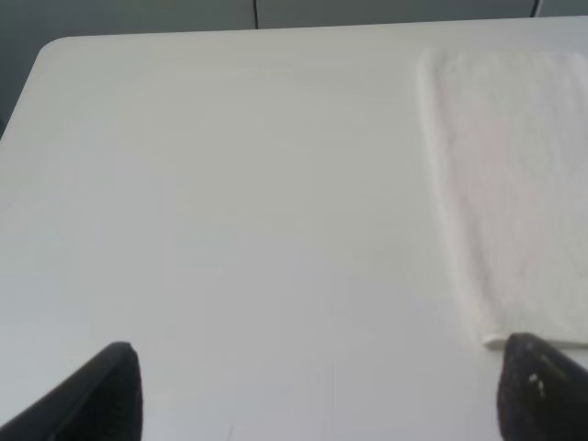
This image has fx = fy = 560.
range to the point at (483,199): 17.9 inches
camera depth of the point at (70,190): 18.6 inches
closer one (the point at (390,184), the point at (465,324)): The point at (465,324)
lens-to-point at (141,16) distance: 26.8 inches
